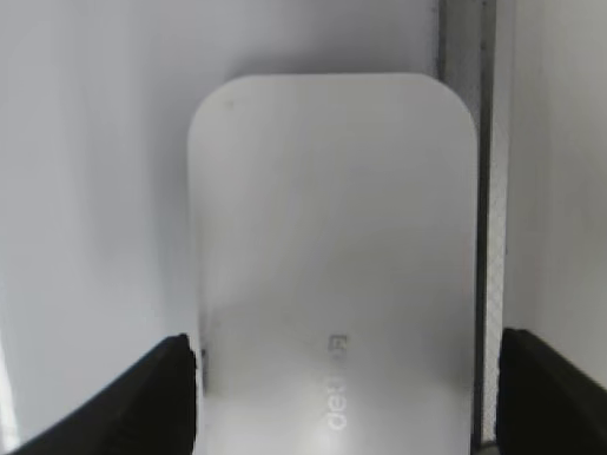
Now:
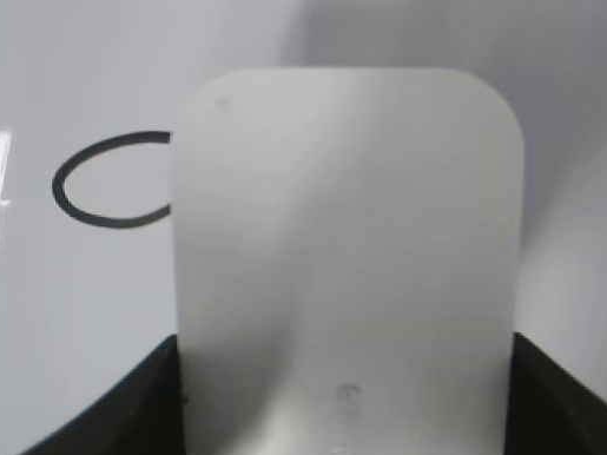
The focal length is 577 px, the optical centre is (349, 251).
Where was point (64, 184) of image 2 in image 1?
out of view
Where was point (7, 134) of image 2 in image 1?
out of view
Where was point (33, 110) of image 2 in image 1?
out of view
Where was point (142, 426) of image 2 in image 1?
on the gripper
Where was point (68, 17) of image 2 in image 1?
out of view
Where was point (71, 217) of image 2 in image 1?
out of view
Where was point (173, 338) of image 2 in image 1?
on the gripper
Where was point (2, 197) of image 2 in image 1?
out of view
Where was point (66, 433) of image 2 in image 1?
on the gripper
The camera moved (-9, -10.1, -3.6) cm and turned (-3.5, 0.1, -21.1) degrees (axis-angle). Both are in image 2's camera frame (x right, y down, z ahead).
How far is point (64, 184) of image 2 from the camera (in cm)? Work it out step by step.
In image 1: out of view, so can't triangulate
Depth by eye ≈ 17.8 cm
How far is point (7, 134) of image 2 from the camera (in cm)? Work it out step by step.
In image 1: out of view, so can't triangulate
Depth by eye ≈ 17.5 cm
